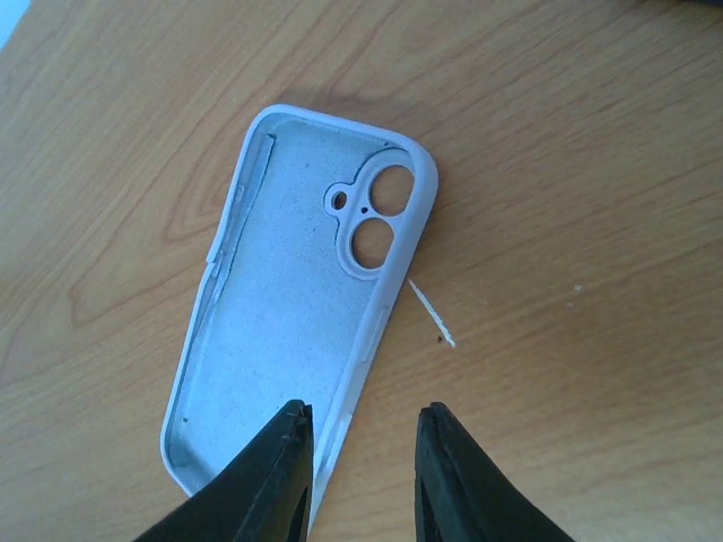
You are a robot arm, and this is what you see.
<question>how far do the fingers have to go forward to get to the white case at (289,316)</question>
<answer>6.1 centimeters from the fingertips.</answer>
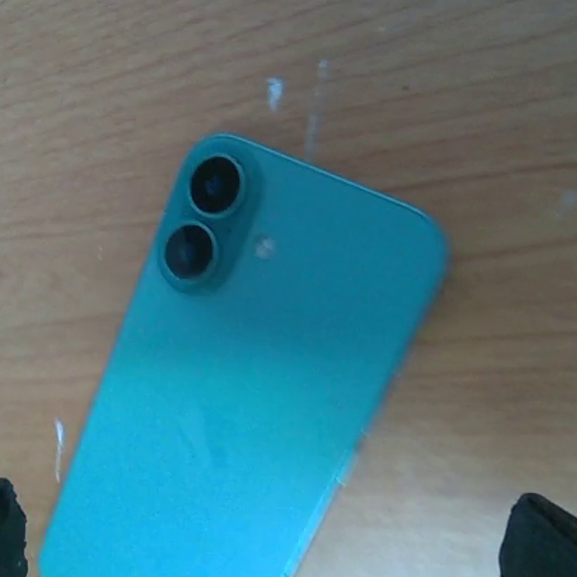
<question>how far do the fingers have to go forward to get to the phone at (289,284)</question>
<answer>5.3 centimeters from the fingertips.</answer>
